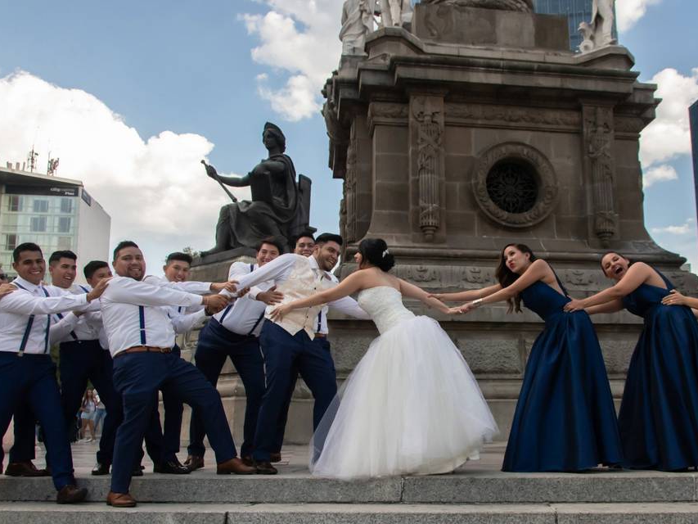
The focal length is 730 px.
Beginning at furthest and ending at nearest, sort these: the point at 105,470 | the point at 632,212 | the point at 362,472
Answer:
the point at 632,212
the point at 105,470
the point at 362,472

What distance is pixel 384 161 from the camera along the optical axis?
1342 cm

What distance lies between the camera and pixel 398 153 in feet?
44.2

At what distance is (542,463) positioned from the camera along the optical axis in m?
6.16

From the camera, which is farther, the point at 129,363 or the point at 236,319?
the point at 236,319

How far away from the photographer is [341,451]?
5744 millimetres

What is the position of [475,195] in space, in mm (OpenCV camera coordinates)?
(2326, -1231, 13360)

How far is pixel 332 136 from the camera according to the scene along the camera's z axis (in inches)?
639

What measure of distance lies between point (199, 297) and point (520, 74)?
9.25 meters

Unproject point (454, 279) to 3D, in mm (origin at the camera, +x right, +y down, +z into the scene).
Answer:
(1808, 301, 12400)

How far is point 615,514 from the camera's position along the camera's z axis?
5.00 m

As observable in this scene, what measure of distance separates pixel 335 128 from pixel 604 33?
5892mm

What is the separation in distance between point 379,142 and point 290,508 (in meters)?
9.15

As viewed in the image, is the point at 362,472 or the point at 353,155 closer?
the point at 362,472

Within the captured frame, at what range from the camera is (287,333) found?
6757mm

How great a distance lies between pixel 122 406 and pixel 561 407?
12.9 feet

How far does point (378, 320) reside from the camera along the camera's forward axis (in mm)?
6379

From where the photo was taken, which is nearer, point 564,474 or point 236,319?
point 564,474

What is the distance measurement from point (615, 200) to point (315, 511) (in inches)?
412

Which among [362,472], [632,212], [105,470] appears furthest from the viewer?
[632,212]

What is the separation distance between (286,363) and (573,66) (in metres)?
9.71

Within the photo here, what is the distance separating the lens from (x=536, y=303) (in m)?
6.84

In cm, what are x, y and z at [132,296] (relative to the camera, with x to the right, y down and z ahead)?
(-177, 28, 595)
